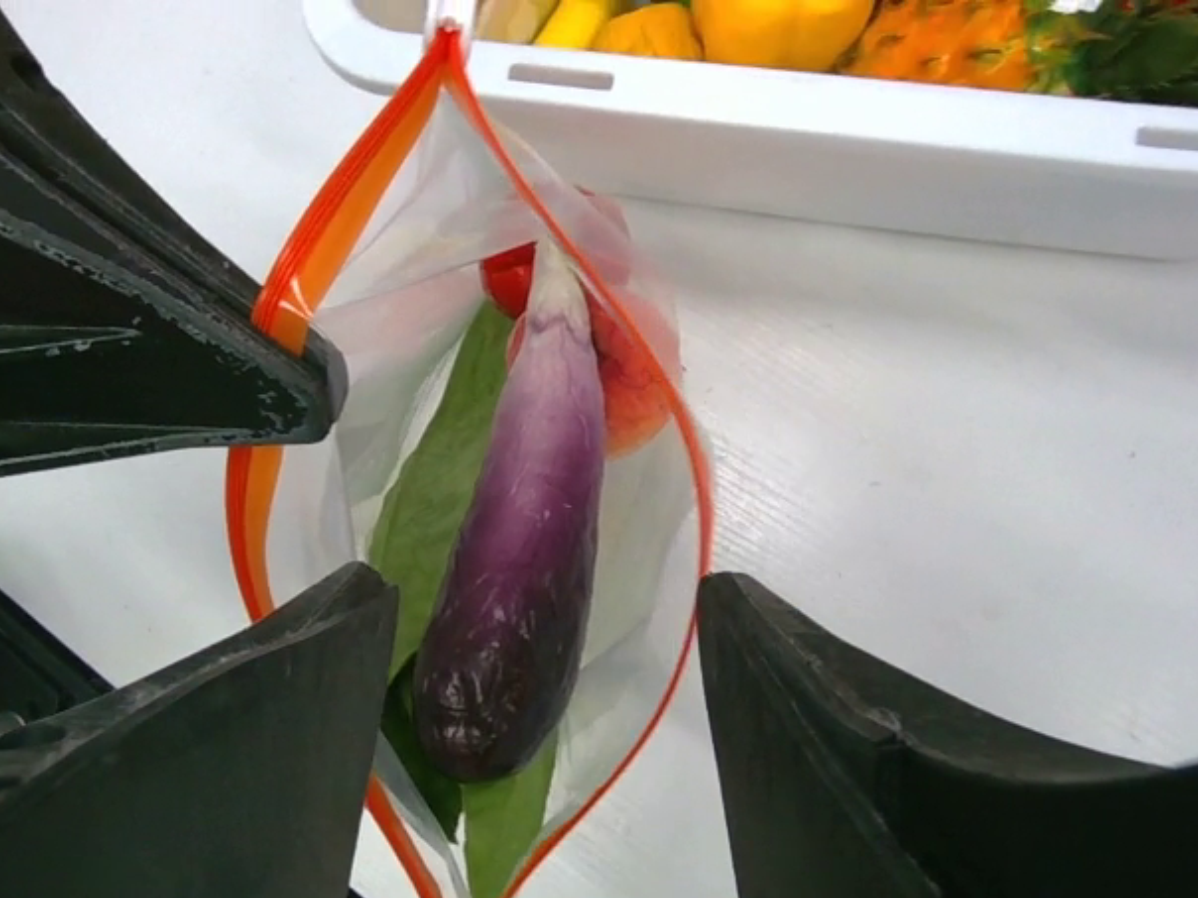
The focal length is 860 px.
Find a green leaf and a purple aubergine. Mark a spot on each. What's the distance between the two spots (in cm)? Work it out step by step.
Green leaf: pixel (490, 831), depth ~ 22.5 cm
Purple aubergine: pixel (496, 673), depth ~ 21.3 cm
Gap in the image plane ~ 4.5 cm
Depth gap = 22.5 - 21.3 = 1.2 cm
Straight-line distance = sqrt(gap in the image plane**2 + depth gap**2) = sqrt(4.5**2 + 1.2**2) = 4.7 cm
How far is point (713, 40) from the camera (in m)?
0.37
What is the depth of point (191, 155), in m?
0.49
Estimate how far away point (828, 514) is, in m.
0.41
